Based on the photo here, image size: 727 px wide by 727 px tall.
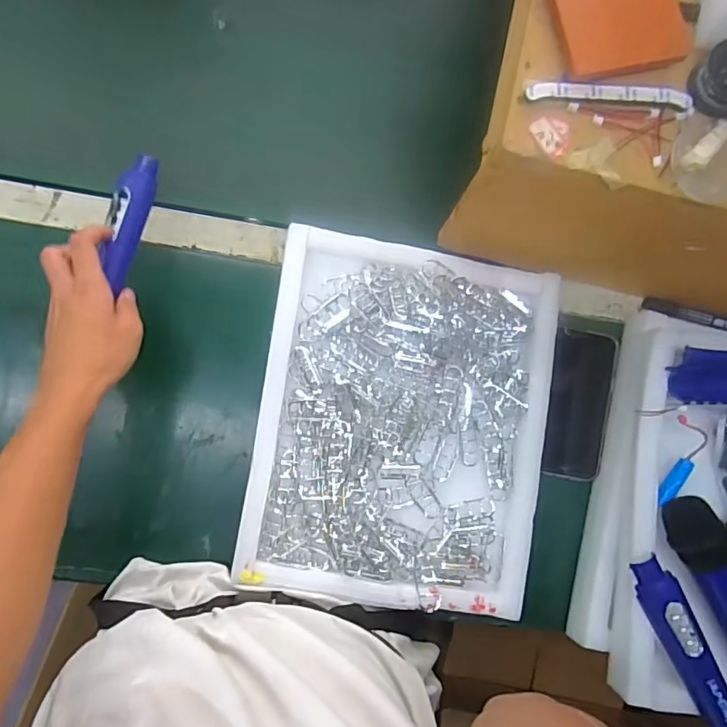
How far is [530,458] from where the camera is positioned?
53.1 centimetres

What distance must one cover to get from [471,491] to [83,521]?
389 mm

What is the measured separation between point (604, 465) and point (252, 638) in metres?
0.401

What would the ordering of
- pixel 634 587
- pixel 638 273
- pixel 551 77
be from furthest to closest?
pixel 638 273, pixel 634 587, pixel 551 77

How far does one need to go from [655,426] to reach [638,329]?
11.7cm

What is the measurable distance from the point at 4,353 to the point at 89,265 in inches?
6.82

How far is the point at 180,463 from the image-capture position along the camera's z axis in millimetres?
537

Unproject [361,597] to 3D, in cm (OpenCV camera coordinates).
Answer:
(-0.1, 22.4, 49.3)

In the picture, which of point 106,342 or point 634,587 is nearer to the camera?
point 106,342

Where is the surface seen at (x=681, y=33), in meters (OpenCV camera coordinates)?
(0.227, -0.234, 0.396)

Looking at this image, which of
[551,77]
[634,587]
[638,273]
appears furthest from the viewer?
[638,273]

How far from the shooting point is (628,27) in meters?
0.395

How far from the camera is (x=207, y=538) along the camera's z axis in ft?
1.733

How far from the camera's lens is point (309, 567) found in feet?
1.637

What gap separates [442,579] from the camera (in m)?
0.507

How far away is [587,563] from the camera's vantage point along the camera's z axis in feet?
1.785

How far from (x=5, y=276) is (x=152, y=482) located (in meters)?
0.252

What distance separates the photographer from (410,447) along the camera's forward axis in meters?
0.534

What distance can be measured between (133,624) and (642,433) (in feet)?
1.566

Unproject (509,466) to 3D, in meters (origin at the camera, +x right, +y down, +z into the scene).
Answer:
(0.150, 0.106, 0.538)

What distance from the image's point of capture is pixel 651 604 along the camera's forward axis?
468 mm

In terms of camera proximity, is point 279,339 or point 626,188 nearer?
point 626,188

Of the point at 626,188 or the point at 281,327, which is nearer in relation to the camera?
the point at 626,188
